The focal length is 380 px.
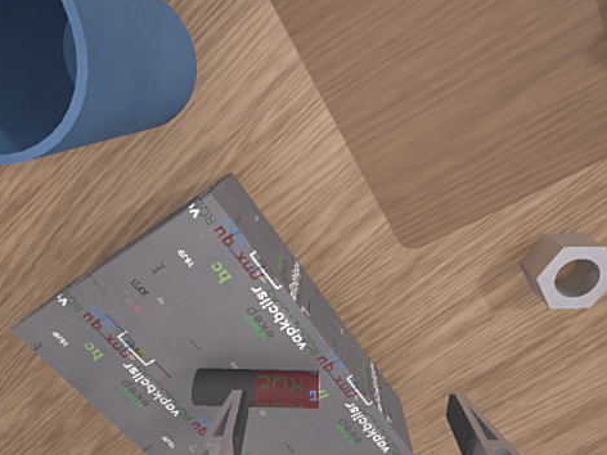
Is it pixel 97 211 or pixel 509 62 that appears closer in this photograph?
pixel 509 62

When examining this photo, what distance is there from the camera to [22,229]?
0.234 meters

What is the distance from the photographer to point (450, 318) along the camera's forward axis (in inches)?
9.57

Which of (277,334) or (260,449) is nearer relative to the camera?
(277,334)

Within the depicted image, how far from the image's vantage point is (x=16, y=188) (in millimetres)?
225

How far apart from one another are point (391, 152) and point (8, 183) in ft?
0.733

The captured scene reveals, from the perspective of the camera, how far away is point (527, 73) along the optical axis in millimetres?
189

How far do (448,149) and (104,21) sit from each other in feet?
0.550

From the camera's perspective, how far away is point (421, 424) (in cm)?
27.7

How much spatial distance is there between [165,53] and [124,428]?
0.693 feet

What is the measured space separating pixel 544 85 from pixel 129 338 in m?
0.255

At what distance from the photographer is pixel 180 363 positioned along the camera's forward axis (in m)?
0.208

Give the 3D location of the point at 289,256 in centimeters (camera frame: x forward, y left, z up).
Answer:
(22.4, 0.8, -1.7)

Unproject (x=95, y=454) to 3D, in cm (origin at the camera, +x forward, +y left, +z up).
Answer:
(30.2, 16.4, -18.0)

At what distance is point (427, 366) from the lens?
258 millimetres

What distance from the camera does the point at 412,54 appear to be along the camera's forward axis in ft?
0.619
